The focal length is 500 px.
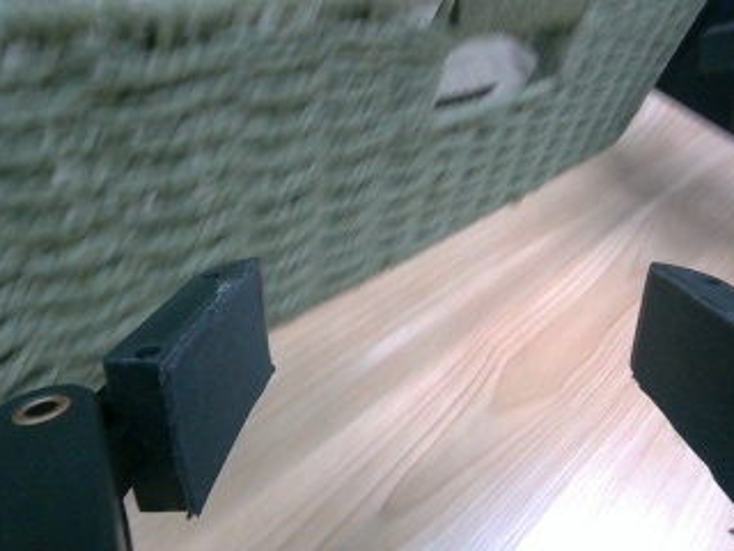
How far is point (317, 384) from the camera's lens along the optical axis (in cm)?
18.1

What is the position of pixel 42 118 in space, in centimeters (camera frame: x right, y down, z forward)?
(-6.0, -2.9, 9.7)

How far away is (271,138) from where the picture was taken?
135 millimetres

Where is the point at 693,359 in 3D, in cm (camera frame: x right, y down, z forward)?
(5.4, 1.4, 7.8)

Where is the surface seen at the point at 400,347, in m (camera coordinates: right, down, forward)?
(0.014, 0.029, 0.198)

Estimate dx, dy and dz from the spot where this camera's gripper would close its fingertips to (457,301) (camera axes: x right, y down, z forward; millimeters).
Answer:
(22, 4, 107)

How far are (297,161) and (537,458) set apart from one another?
132 millimetres

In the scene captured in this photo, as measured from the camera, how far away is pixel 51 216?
0.361 ft

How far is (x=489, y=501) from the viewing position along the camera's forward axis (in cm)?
16.3

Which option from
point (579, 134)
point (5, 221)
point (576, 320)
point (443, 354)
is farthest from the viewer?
point (579, 134)

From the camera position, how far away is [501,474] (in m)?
0.170

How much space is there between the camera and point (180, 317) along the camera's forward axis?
0.076 m

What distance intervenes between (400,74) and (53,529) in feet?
0.458

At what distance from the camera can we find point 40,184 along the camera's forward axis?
104mm

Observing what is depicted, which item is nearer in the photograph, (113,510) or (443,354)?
(113,510)

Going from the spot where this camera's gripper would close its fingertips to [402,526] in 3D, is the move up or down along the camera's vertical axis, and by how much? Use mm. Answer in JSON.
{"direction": "down", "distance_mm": 71}

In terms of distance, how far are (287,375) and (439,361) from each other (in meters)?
0.059

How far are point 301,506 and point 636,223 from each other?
24.3cm

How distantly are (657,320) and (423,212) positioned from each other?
5.32 inches

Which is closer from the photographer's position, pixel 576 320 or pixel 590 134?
pixel 576 320

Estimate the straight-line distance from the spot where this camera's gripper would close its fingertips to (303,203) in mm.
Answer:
69

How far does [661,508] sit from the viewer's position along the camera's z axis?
0.170 metres

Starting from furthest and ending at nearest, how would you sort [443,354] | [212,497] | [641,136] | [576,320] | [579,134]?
1. [641,136]
2. [579,134]
3. [576,320]
4. [443,354]
5. [212,497]

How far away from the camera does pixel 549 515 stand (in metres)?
0.163

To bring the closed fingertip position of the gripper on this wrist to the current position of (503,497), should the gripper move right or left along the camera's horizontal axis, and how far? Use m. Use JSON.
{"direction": "right", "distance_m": 0.028}

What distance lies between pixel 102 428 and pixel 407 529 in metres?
0.118

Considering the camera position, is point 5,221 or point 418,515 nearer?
point 5,221
